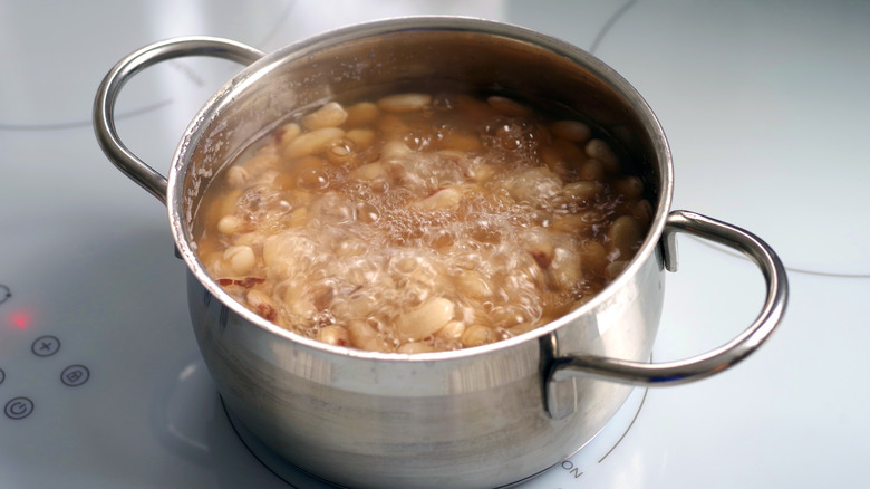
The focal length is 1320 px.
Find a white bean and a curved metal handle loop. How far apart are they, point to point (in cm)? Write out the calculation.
White bean: pixel (426, 318), depth ≈ 41.8 cm
Curved metal handle loop: pixel (706, 358), depth ≈ 37.1 cm
Gap in the image plane ≈ 7.9 cm
Depth gap = 41.8 - 37.1 = 4.7 cm
Total distance = √(gap in the image plane² + depth gap²) = √(7.9² + 4.7²) = 9.2 cm
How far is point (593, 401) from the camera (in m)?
0.407
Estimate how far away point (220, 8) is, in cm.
61.1
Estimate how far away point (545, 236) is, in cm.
45.9
